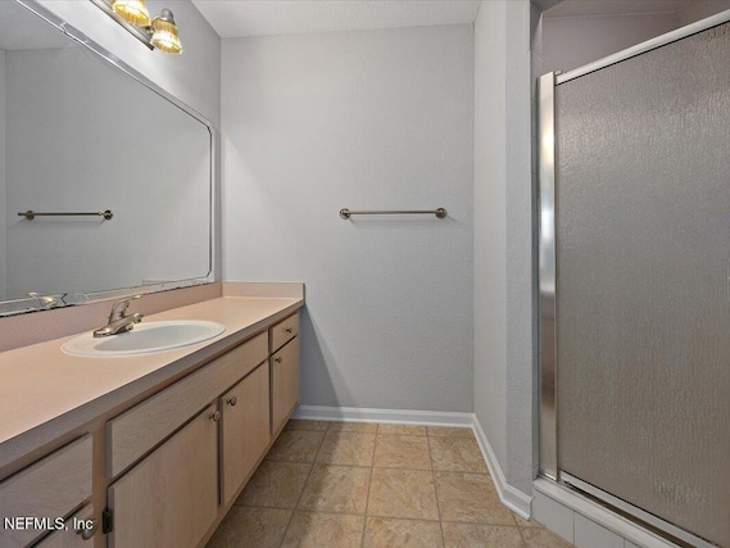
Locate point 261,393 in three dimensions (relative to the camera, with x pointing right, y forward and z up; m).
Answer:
(-0.46, 1.44, -0.52)

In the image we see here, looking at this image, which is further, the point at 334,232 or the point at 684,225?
the point at 334,232

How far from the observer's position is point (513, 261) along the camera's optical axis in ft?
4.42

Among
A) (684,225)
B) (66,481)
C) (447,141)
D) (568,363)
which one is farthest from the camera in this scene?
(447,141)

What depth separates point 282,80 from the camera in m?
2.02

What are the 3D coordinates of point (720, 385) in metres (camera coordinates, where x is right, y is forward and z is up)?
(1.04, 0.98, -0.33)

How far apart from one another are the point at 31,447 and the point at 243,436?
0.83m

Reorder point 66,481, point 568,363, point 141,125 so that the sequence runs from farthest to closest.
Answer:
point 141,125
point 568,363
point 66,481

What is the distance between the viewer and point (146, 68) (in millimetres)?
1493

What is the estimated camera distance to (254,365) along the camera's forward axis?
137 centimetres

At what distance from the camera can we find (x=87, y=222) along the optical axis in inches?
47.8

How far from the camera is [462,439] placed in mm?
1871

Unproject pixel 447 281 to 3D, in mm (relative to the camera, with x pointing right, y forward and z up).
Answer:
(488, 1972, -46)

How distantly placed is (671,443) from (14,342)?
203 cm

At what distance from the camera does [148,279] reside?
1.53m

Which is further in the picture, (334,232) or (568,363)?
(334,232)

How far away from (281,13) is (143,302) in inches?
67.3

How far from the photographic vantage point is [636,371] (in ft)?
3.71

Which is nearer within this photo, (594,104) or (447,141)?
(594,104)

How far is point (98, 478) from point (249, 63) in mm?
2204

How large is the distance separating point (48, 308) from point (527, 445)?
180 cm

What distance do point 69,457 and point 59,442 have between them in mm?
34

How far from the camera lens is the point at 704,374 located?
3.29ft
